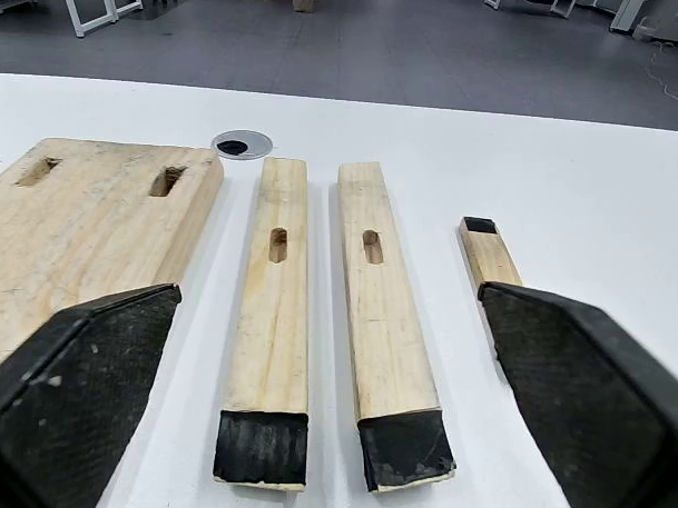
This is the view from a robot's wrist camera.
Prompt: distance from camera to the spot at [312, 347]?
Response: 18 cm

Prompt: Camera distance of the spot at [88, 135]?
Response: 33 cm

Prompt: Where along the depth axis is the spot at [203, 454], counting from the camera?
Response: 14 cm

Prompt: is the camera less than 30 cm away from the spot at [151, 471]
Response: yes

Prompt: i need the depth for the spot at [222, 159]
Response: 31 cm

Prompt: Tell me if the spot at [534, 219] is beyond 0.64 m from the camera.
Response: no

